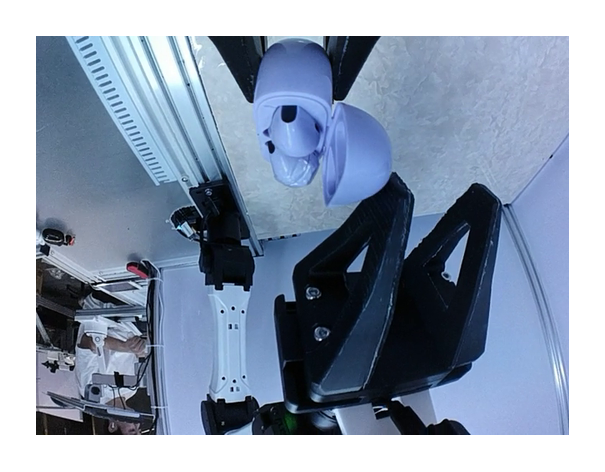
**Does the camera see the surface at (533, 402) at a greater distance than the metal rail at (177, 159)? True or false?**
True.

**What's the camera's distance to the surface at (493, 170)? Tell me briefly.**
Somewhere near 53.7cm.

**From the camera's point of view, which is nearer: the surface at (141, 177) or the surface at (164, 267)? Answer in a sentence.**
Pretty sure it's the surface at (141, 177).

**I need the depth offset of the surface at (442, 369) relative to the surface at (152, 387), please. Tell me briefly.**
Just about -45.4cm.

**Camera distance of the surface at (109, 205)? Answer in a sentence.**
The depth is 45.2cm.

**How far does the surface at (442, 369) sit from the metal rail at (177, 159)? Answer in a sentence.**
It comes to 41.1cm.

